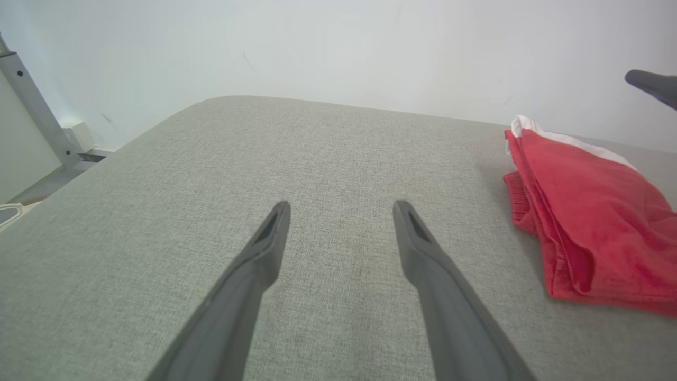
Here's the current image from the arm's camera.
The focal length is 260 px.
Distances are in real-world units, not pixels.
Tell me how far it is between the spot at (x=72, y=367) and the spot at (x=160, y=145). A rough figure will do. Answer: 10 inches.
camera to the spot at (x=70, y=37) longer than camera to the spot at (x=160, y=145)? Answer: Yes.
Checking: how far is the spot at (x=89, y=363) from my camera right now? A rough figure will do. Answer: 5 inches.
